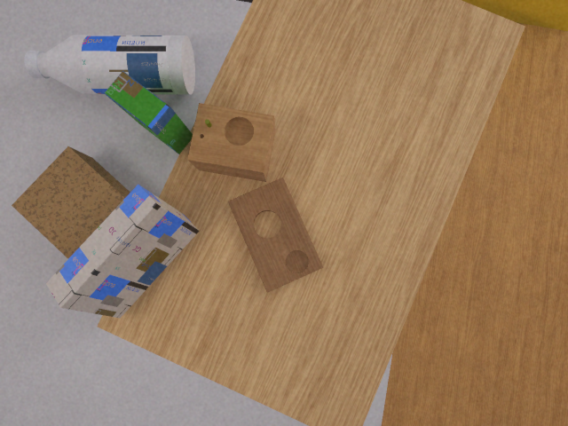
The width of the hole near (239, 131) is 1.2 inches.
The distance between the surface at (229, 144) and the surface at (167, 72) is 4.1 inches.
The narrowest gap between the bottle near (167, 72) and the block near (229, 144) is 1.1 inches.
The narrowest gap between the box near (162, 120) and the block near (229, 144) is 0.5 inches.
